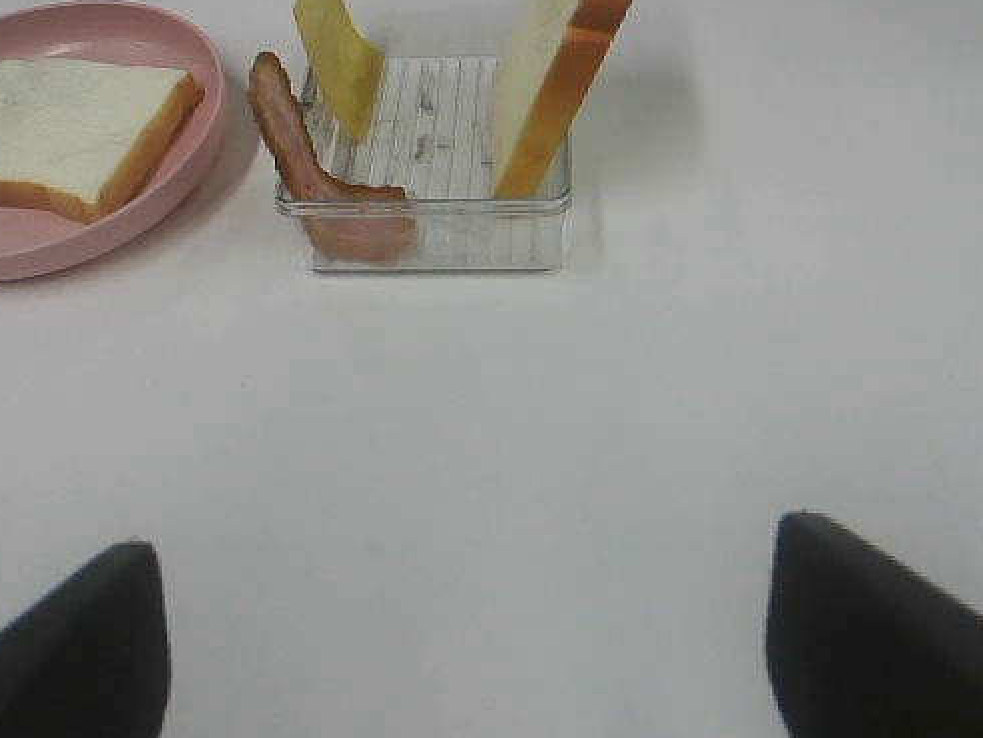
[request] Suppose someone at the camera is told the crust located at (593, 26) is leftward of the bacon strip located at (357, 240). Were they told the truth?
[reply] no
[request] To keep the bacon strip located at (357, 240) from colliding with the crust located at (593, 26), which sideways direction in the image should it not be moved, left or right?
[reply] right
